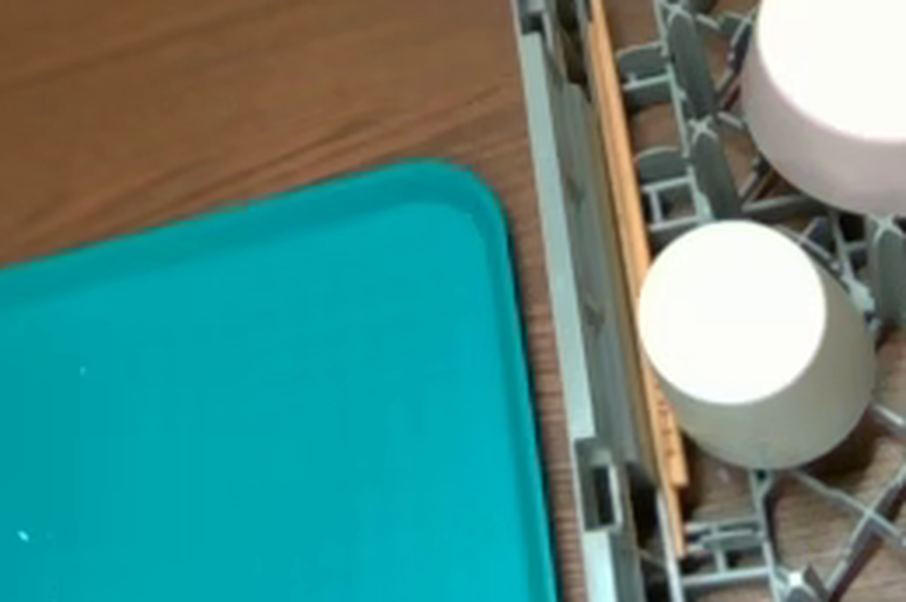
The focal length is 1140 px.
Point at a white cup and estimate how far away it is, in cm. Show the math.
Pixel: (746, 316)
Edges: (665, 387), (844, 298)
Apparent size = √((844 − 665)² + (387 − 298)²) = 200 px
True size ≈ 5.9 cm
Depth = focal length × true size ÷ apparent size = 1140 × 5.9 ÷ 200 = 33.6 cm
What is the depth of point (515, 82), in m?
0.562
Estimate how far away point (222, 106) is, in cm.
61.9
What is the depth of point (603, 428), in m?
0.378
